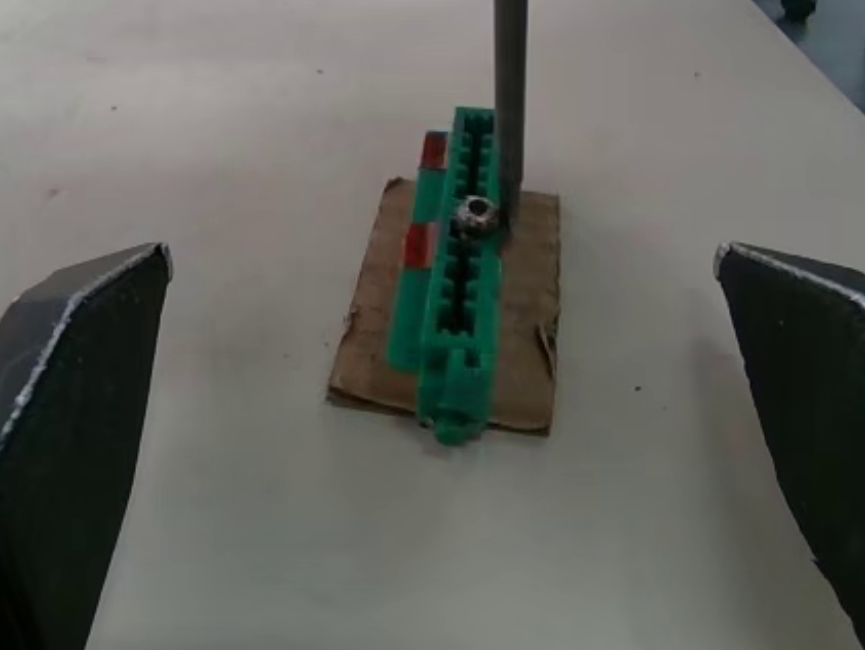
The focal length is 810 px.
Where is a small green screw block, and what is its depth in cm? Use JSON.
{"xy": [444, 336], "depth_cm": 9.2}
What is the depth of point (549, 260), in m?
0.114
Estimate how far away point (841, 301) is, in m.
0.074
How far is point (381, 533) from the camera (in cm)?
9.2
